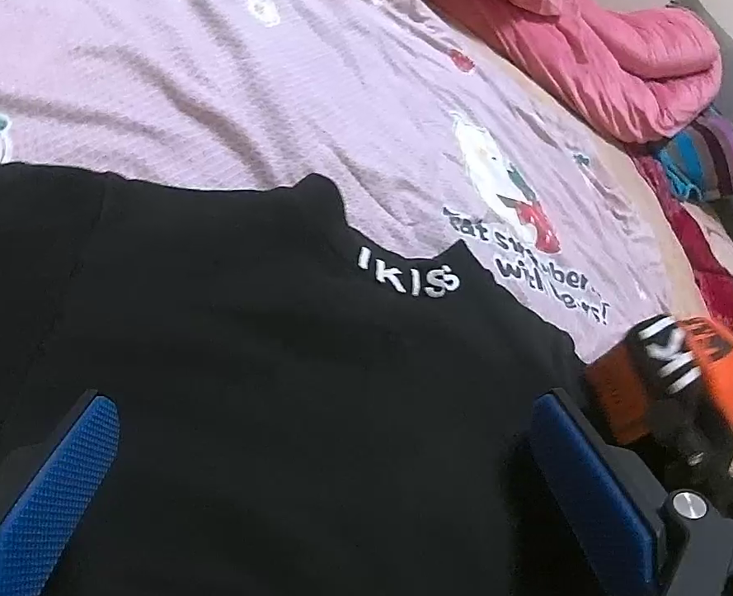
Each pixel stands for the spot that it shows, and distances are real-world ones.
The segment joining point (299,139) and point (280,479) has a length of 21.2 cm.
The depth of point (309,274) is 25.4 cm.
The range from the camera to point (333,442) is 21.2 cm.
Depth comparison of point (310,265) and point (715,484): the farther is point (310,265).
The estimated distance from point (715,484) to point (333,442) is 17.7 cm.
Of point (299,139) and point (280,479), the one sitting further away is point (299,139).
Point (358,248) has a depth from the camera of 29.4 cm.
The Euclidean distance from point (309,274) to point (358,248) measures 5.0 cm.
